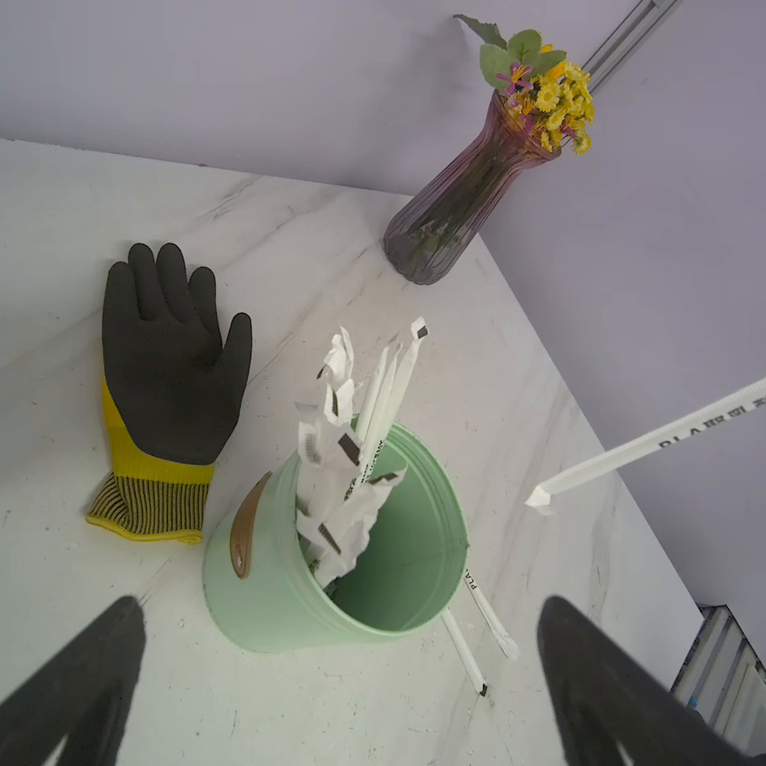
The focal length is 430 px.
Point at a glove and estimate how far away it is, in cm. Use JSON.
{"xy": [175, 378], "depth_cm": 34.2}
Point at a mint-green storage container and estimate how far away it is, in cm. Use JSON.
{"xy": [274, 610], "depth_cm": 22.0}
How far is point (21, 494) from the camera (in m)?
0.273
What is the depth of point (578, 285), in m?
0.708
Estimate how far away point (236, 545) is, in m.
0.249
